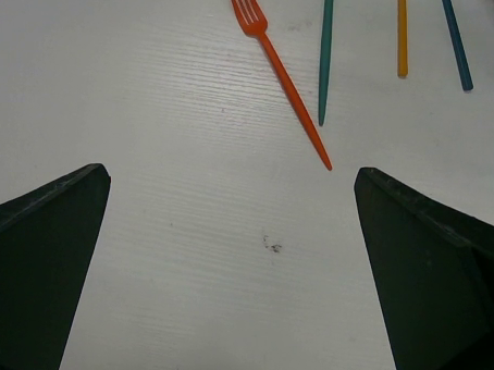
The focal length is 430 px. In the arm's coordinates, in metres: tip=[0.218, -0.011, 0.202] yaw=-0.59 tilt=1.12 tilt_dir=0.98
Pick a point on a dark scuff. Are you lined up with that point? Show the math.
Dark scuff: pixel (275, 247)
Where the gripper would land if lowered straight down: (243, 204)
Offset right in the image ≈ 0.026 m
Offset up in the image ≈ -0.033 m
Image right, in the arm's axes = (cos(yaw), sin(yaw)) = (cos(-0.59), sin(-0.59)) = (0.831, -0.556)
Image up, in the arm's axes = (-sin(yaw), cos(yaw)) = (0.556, 0.831)
Move = offset right × image right + offset up × image up = 0.026 × (0.831, -0.556) + (-0.033) × (0.556, 0.831) = (0.003, -0.042) m
New position = tip + move = (0.218, -0.011) + (0.003, -0.042) = (0.221, -0.053) m
Length of the move = √(0.003² + (-0.042)²) = 0.042 m
Lined up (within 0.02 m)? 0.042 ≥ 0.02, so no
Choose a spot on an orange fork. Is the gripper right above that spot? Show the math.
Orange fork: pixel (280, 71)
Where the gripper would land if lowered straight down: (243, 204)
Offset right in the image ≈ 0.031 m
Offset up in the image ≈ 0.109 m
Image right, in the arm's axes = (cos(yaw), sin(yaw)) = (cos(-0.59), sin(-0.59)) = (0.831, -0.556)
Image up, in the arm's axes = (-sin(yaw), cos(yaw)) = (0.556, 0.831)
Move = offset right × image right + offset up × image up = 0.031 × (0.831, -0.556) + 0.109 × (0.556, 0.831) = (0.086, 0.073) m
New position = tip + move = (0.218, -0.011) + (0.086, 0.073) = (0.304, 0.062) m
Length of the move = √(0.086² + 0.073²) = 0.113 m
Lined up (within 0.02 m)? 0.113 ≥ 0.02, so no
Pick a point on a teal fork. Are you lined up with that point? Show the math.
Teal fork: pixel (326, 22)
Where the gripper would land if lowered straight down: (243, 204)
Offset right in the image ≈ 0.072 m
Offset up in the image ≈ 0.155 m
Image right, in the arm's axes = (cos(yaw), sin(yaw)) = (cos(-0.59), sin(-0.59)) = (0.831, -0.556)
Image up, in the arm's axes = (-sin(yaw), cos(yaw)) = (0.556, 0.831)
Move = offset right × image right + offset up × image up = 0.072 × (0.831, -0.556) + 0.155 × (0.556, 0.831) = (0.146, 0.089) m
New position = tip + move = (0.218, -0.011) + (0.146, 0.089) = (0.364, 0.078) m
Length of the move = √(0.146² + 0.089²) = 0.171 m
Lined up (within 0.02 m)? 0.171 ≥ 0.02, so no
